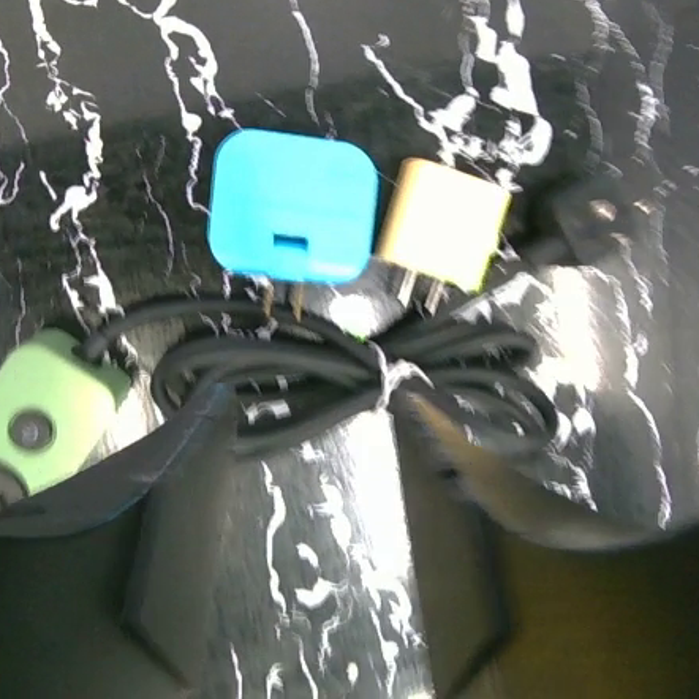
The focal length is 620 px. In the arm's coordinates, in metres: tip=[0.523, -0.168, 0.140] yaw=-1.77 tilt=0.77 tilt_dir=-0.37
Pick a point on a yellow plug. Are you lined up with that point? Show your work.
Yellow plug: pixel (446, 212)
Where the gripper would land if it went straight down: (273, 343)
Offset right in the image ≈ 0.068 m
Offset up in the image ≈ 0.053 m
Image right, in the arm's axes = (cos(yaw), sin(yaw)) = (cos(-1.77), sin(-1.77)) = (-0.198, -0.980)
Image up, in the arm's axes = (-sin(yaw), cos(yaw)) = (0.980, -0.198)
Move = offset right × image right + offset up × image up = 0.068 × (-0.198, -0.980) + 0.053 × (0.980, -0.198) = (0.038, -0.077) m
Target = tip + move = (0.523, -0.168) + (0.038, -0.077) = (0.561, -0.245) m
Length of the move = √(0.038² + (-0.077)²) = 0.086 m
Lined up (within 0.02 m)? 0.086 ≥ 0.02, so no
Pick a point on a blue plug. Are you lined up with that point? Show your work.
Blue plug: pixel (294, 196)
Where the gripper would land if it went straight down: (273, 343)
Offset right in the image ≈ 0.008 m
Offset up in the image ≈ 0.059 m
Image right, in the arm's axes = (cos(yaw), sin(yaw)) = (cos(-1.77), sin(-1.77)) = (-0.198, -0.980)
Image up, in the arm's axes = (-sin(yaw), cos(yaw)) = (0.980, -0.198)
Move = offset right × image right + offset up × image up = 0.008 × (-0.198, -0.980) + 0.059 × (0.980, -0.198) = (0.056, -0.020) m
Target = tip + move = (0.523, -0.168) + (0.056, -0.020) = (0.579, -0.188) m
Length of the move = √(0.056² + (-0.020)²) = 0.059 m
Lined up (within 0.02 m)? 0.059 ≥ 0.02, so no
